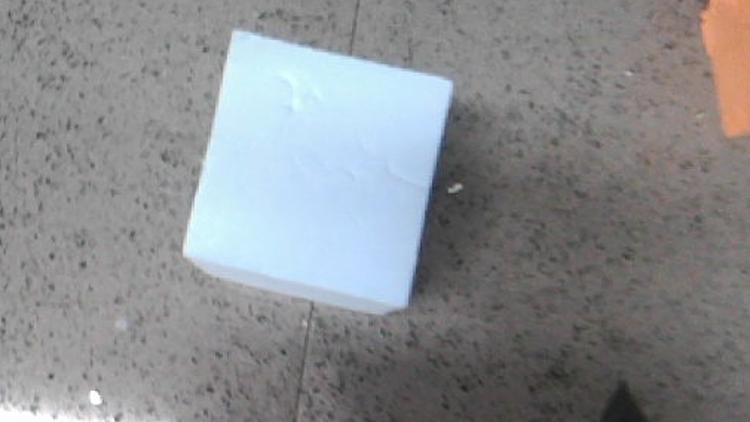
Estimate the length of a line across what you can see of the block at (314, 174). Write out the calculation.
Real span: about 5.8 cm
Edges: (207, 149), (427, 200)
Span in pixels = sqrt((427 - 207)^2 + (200 - 149)^2) = 226 px
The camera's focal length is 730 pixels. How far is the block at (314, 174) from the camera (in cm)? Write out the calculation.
Depth = focal length * real span / span in pixels = 730 * 5.8 / 226 = 18.7 cm
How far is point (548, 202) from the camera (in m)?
0.247
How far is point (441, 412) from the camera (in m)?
0.242
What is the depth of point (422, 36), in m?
0.252
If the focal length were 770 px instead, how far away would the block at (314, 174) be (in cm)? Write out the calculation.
Depth = focal length * real span / span in pixels = 770 * 5.8 / 226 = 19.8 cm
